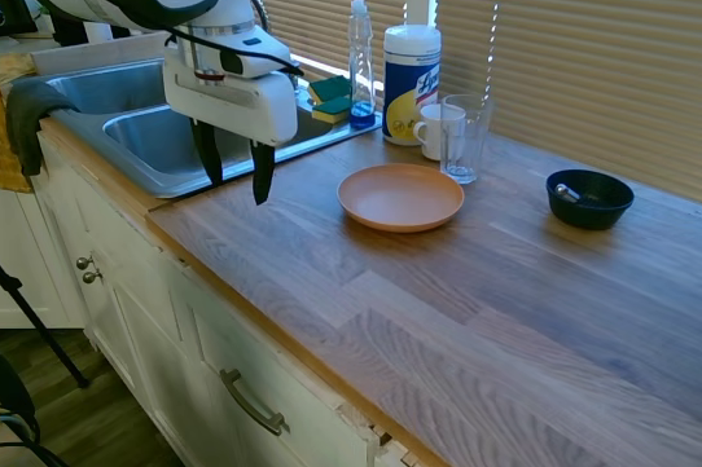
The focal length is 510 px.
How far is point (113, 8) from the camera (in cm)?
44.8
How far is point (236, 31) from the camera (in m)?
0.54
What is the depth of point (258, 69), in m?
0.53
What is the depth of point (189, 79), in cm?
61.5
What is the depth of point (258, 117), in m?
0.57
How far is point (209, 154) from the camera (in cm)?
67.0
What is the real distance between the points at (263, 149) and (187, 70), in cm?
13.1
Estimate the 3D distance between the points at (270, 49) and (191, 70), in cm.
11.8
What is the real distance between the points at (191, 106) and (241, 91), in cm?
10.1
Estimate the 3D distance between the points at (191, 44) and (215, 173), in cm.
19.5
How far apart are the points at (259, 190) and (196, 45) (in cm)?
18.4
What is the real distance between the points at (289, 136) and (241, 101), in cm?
6.7
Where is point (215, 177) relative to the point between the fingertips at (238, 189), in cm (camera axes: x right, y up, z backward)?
-3.5, 1.7, -1.2
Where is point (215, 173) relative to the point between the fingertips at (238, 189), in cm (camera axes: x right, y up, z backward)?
-3.4, 2.2, -1.0
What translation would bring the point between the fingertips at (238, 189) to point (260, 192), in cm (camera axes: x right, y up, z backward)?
3.7, -0.5, 3.7
